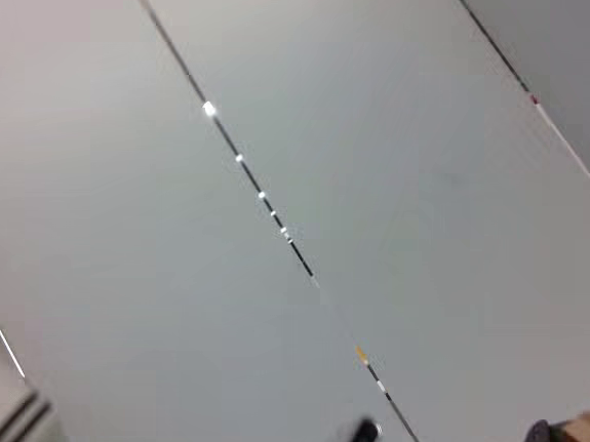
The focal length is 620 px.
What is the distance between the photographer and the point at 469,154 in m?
0.889

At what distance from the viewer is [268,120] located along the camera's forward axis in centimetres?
91.5

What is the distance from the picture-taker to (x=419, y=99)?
2.974ft

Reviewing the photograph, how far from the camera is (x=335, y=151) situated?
2.964 ft

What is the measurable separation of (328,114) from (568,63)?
323 millimetres

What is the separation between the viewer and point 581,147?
0.858 meters

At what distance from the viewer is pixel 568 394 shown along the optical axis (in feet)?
2.721

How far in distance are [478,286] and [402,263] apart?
107 mm

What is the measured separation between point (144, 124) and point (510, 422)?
0.657m

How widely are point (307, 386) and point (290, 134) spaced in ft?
1.177

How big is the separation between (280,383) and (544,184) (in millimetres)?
460

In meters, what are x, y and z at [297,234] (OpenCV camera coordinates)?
(0.003, 0.019, 0.889)

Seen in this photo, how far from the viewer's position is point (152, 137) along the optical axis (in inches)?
35.94

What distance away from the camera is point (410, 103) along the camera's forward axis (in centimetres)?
90.7

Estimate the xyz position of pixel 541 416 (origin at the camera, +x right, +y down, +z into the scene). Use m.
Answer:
(0.325, 0.259, 0.827)

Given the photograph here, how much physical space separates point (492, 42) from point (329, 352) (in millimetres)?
504

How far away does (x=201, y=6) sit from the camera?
37.27 inches

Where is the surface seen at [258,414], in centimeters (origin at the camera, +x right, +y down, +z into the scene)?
(-5.0, 26.5, 85.1)
